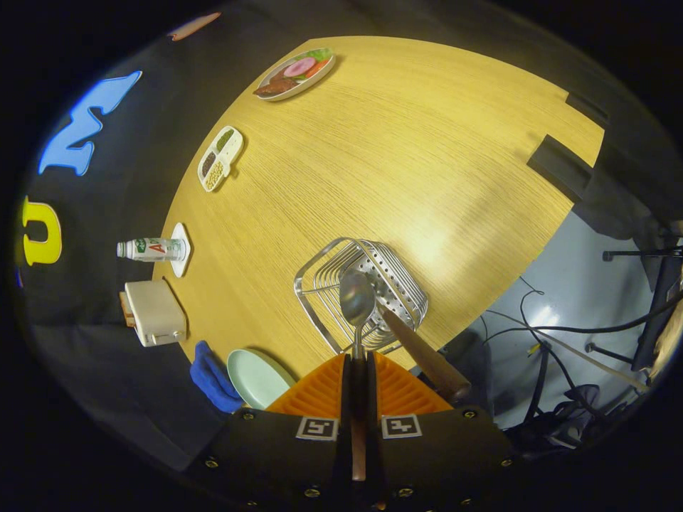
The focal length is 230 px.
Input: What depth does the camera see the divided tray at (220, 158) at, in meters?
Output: 0.452
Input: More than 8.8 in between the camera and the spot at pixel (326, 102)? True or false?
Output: true
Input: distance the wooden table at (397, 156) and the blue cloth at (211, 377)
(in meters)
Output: 0.596
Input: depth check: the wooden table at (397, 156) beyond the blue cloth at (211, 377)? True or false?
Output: false
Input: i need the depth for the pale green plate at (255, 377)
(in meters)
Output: 0.376
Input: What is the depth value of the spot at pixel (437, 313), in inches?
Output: 9.1
